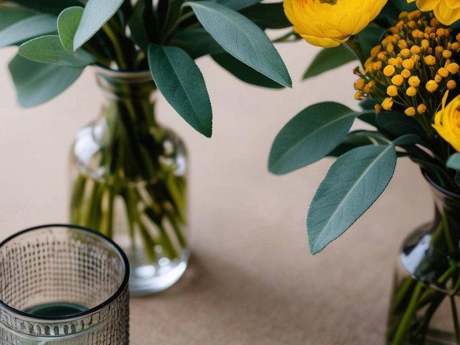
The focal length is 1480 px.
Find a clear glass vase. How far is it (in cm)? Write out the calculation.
Pixel: (133, 182)
Endpoints: (111, 70), (154, 291)
Span in the image = √((154 − 111)² + (291 − 70)²) = 225 px
True span ≈ 15.1 cm
Depth = focal length × true span / span in the image = 1480 × 15.1 / 225 = 99.3 cm
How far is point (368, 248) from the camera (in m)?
1.044
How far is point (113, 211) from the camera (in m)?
0.993
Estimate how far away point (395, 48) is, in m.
0.876
